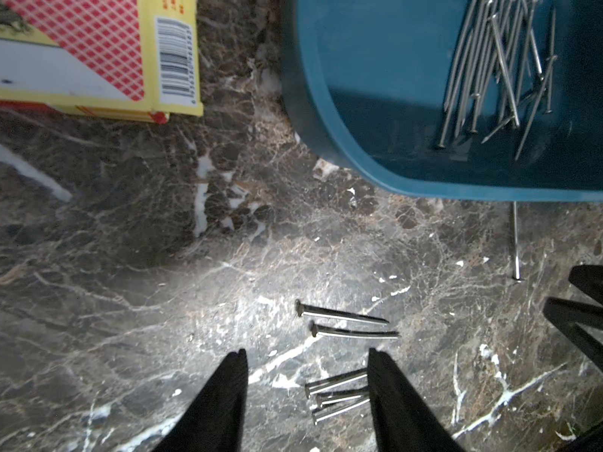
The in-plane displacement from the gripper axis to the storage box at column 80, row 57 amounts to 82 mm to the left and 96 mm up.
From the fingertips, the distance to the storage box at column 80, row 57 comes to 133 mm.
